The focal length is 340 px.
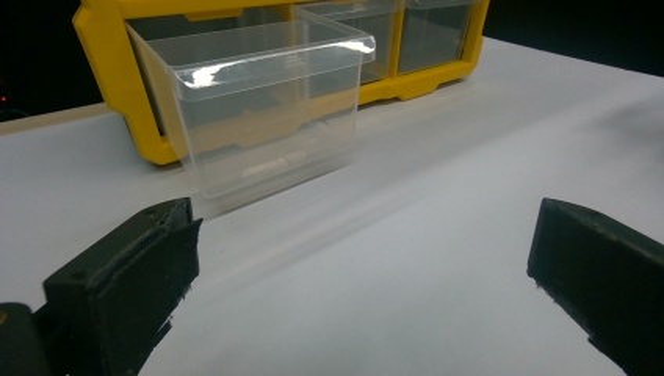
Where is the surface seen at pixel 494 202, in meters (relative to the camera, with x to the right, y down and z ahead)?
(0.117, 0.011, 0.244)

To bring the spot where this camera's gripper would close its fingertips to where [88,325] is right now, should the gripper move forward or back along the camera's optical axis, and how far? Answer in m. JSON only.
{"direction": "back", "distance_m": 0.058}

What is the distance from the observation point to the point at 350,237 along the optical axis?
214mm

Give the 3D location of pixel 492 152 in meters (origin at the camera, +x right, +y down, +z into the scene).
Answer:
(0.141, -0.031, 0.298)

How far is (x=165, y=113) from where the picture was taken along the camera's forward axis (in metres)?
0.220

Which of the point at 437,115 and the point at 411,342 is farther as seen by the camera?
the point at 437,115

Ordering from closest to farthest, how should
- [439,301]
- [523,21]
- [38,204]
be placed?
[439,301] < [38,204] < [523,21]

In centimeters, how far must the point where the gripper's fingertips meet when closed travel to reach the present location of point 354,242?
10.1

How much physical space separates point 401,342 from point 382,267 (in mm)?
45

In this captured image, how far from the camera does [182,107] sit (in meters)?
0.169

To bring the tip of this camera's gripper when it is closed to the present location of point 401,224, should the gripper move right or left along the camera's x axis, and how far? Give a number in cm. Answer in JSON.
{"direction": "right", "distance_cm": 3.6}

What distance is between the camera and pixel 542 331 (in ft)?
0.546

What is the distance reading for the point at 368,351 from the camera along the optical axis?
15.7cm

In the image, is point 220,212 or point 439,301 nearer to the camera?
point 439,301

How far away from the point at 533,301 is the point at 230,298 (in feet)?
0.525

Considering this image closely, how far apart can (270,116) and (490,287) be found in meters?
0.159

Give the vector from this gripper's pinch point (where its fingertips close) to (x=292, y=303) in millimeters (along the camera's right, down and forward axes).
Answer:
(-30, 52, 63)

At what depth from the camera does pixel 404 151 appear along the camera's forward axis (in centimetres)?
29.7

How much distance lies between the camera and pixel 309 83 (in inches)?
8.03

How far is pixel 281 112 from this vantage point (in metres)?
0.206

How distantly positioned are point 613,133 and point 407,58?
215mm

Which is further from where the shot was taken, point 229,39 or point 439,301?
point 229,39

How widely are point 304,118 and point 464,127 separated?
189mm

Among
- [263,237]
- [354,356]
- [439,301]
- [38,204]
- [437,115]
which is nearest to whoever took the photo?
[354,356]

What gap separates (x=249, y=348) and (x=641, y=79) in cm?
58.2

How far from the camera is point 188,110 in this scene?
0.171 m

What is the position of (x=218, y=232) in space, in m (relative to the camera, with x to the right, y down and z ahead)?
(-0.072, 0.028, 0.216)
